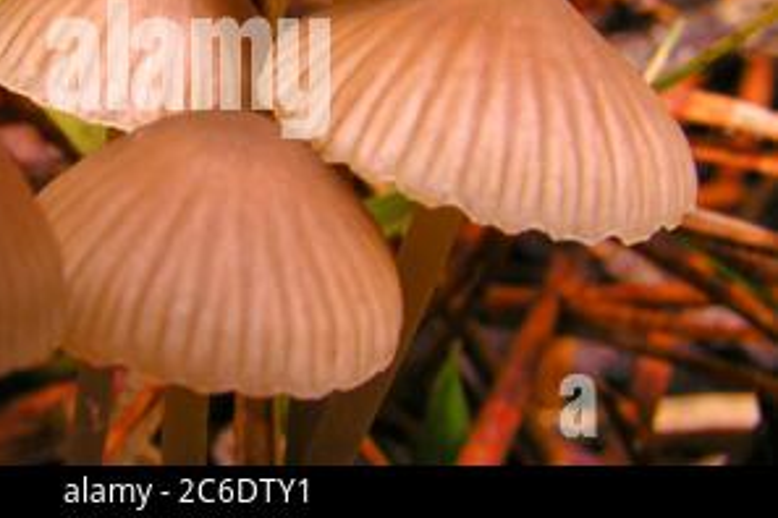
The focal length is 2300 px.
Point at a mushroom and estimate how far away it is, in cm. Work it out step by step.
Pixel: (491, 129)
Edges: (328, 129), (679, 129)
Size in pixels = 679 - 328 = 351 px
Actual size: about 1.9 cm
Depth = focal length * actual size / size in pixels = 2300 * 1.9 / 351 = 12.5 cm
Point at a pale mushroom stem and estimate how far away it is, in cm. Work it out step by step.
Pixel: (417, 296)
Edges: (328, 464), (451, 207)
Size in pixels = sqrt((451 - 328)^2 + (464 - 207)^2) = 285 px
Actual size: about 1.8 cm
Depth = focal length * actual size / size in pixels = 2300 * 1.8 / 285 = 14.5 cm
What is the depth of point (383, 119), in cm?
12.6
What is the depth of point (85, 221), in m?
0.126
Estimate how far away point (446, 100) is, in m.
0.126
